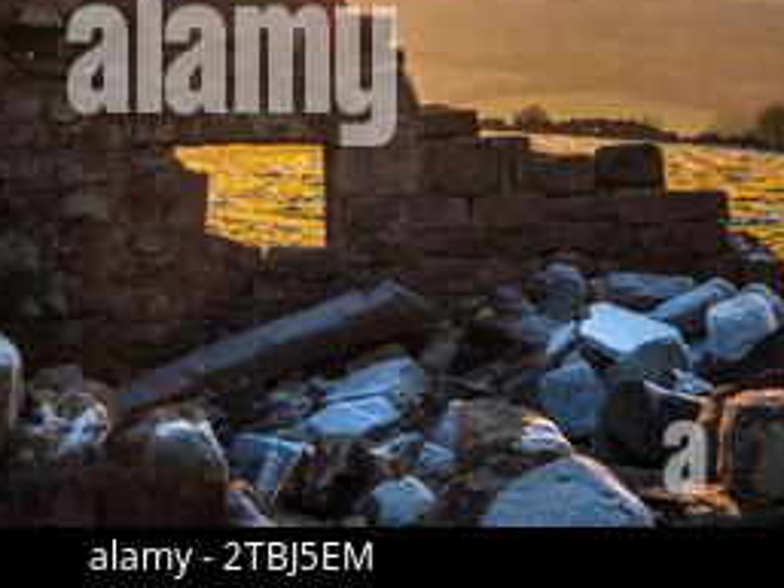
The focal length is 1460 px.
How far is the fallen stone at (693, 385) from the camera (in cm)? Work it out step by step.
Endpoints: (669, 378), (713, 392)
True span ≈ 24.7 cm
Span in the image = sqrt((713 - 669)^2 + (392 - 378)^2) = 46 px
Depth = focal length * true span / span in the image = 1460 * 24.7 / 46 = 784.0 cm
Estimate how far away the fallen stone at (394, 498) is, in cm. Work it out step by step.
Endpoints: (361, 502), (436, 502)
True span ≈ 30.3 cm
Span in the image = 436 - 361 = 75 px
Depth = focal length * true span / span in the image = 1460 * 30.3 / 75 = 589.8 cm
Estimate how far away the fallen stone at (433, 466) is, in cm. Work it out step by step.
Endpoints: (443, 445), (424, 481)
True span ≈ 20.9 cm
Span in the image = sqrt((443 - 424)^2 + (481 - 445)^2) = 41 px
Depth = focal length * true span / span in the image = 1460 * 20.9 / 41 = 744.2 cm
